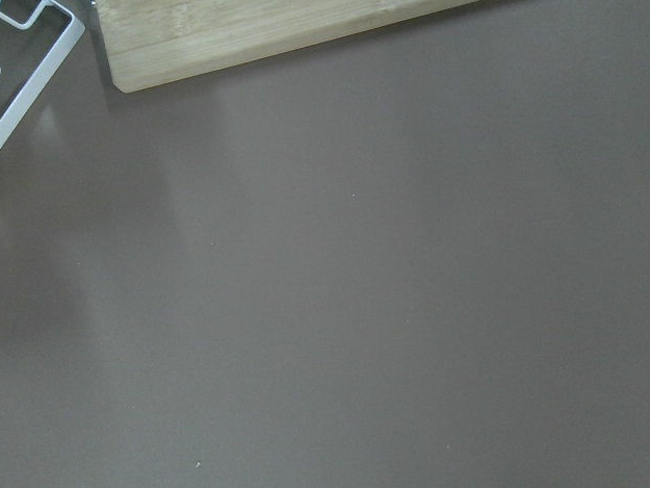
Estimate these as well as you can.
<question>Measure how far the spot at [483, 83] and the spot at [307, 45] are from each other.
[1] 122 mm
[2] 498 mm
[3] 247 mm
[4] 1008 mm</question>
<answer>1</answer>
<question>Measure how far the spot at [544, 126] and the spot at [304, 173] are from each other.
[1] 781 mm
[2] 166 mm
[3] 361 mm
[4] 1694 mm</question>
<answer>2</answer>
<question>Measure how far the spot at [299, 123] and the spot at [197, 58] are from each other.
[1] 38 mm
[2] 18 mm
[3] 78 mm</question>
<answer>3</answer>
<question>What is the distance between the camera and the spot at [304, 173]?
[1] 151 mm
[2] 328 mm</question>
<answer>2</answer>
<question>Along the viewing direction, how far away is the spot at [197, 58]?
[1] 319 mm
[2] 643 mm</question>
<answer>1</answer>
<question>Checking: how far is the spot at [165, 364] from my camera right now?
[1] 227 mm
[2] 457 mm
[3] 322 mm</question>
<answer>3</answer>
